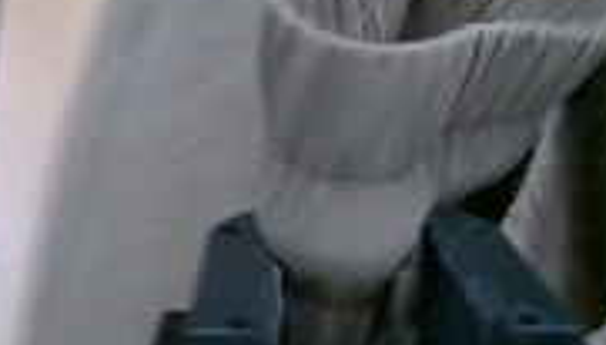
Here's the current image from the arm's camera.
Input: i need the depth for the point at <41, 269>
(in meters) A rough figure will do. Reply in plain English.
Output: The distance from the camera to the point at <41, 269> is 0.17 m.
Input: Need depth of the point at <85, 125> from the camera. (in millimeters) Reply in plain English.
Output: The depth of the point at <85, 125> is 192 mm.
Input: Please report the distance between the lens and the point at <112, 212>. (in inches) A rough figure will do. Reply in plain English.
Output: Along the camera's viewing axis, the point at <112, 212> is 7 in out.
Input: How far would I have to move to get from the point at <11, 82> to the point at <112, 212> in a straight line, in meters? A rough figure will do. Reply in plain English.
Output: The distance of the point at <11, 82> from the point at <112, 212> is about 0.05 m.
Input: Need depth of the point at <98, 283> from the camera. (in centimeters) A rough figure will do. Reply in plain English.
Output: Looking through the camera, the point at <98, 283> is about 17 cm away.
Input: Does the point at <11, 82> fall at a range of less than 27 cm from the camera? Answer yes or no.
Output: Yes
